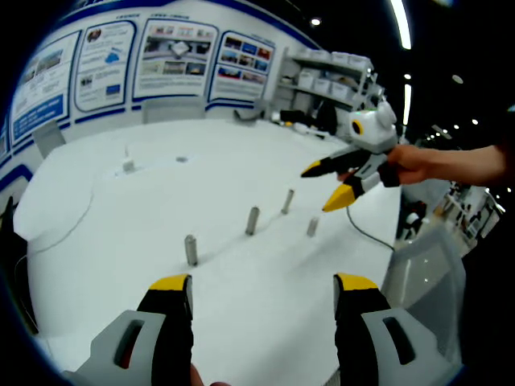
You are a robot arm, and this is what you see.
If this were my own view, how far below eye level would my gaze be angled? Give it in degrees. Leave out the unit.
33
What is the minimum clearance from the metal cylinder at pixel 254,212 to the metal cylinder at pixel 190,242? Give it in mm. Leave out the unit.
102
